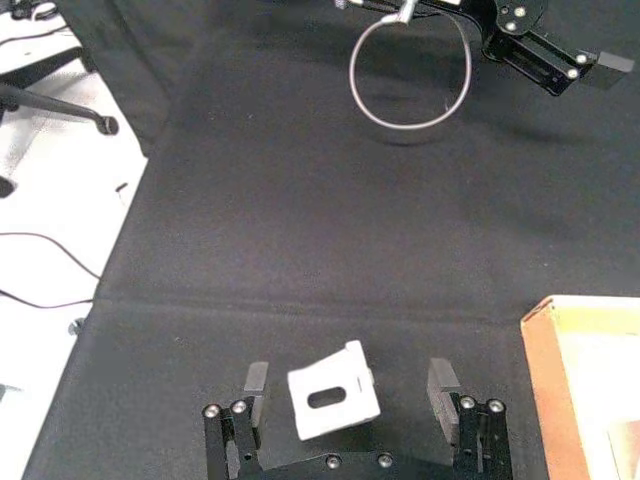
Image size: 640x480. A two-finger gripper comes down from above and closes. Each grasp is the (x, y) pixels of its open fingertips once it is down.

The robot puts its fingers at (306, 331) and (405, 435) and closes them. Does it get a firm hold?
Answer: Yes

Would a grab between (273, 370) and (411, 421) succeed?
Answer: Yes

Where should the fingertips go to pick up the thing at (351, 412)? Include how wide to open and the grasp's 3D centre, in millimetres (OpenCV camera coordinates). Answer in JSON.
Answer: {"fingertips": [[334, 324], [361, 469]], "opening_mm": 74, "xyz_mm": [14, 79, 207]}

